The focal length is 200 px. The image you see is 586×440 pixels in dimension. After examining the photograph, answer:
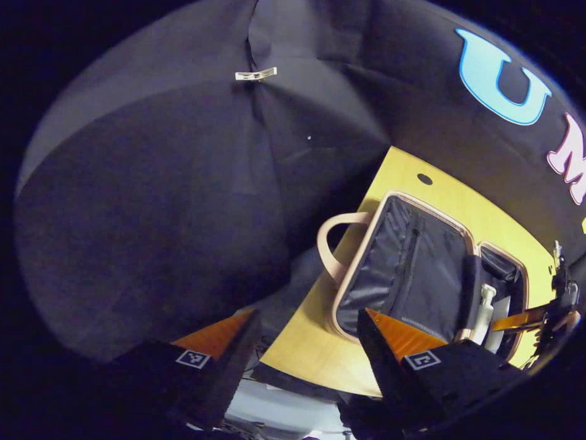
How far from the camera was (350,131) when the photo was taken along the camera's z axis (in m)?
0.565

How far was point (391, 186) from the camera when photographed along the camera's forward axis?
50.1 cm

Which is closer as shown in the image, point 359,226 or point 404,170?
point 359,226

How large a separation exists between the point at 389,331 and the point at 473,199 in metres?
0.695

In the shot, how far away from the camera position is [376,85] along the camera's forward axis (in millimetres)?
399

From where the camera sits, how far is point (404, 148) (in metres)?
0.560

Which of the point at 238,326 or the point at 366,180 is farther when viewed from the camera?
the point at 366,180

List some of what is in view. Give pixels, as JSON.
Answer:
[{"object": "table", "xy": [312, 351]}]

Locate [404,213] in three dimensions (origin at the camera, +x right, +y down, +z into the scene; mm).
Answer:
(224, -16, 363)

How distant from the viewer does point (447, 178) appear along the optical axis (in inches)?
20.94

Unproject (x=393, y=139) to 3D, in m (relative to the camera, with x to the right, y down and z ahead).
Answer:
(0.322, -0.308, 0.562)

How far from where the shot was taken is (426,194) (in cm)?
48.7

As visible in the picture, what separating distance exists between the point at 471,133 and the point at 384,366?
63.2cm

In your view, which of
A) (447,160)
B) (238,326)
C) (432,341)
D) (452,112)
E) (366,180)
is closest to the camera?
(432,341)

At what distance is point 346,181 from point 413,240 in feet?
1.540

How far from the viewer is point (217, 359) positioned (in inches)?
2.84

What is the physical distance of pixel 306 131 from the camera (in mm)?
527

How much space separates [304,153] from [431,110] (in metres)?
0.413
